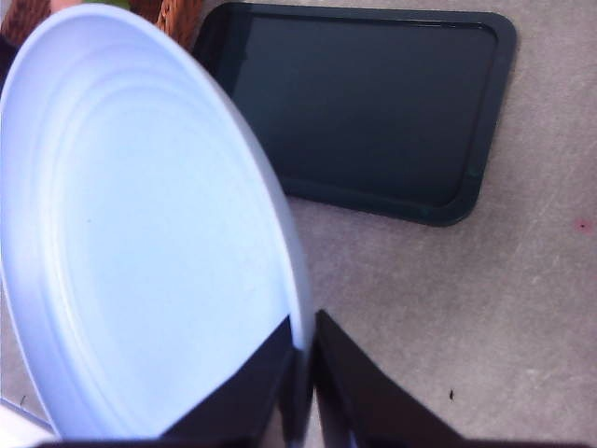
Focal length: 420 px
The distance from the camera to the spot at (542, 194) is 27.7cm.
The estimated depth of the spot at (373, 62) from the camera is 33.3cm.
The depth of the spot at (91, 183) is 19.0cm.
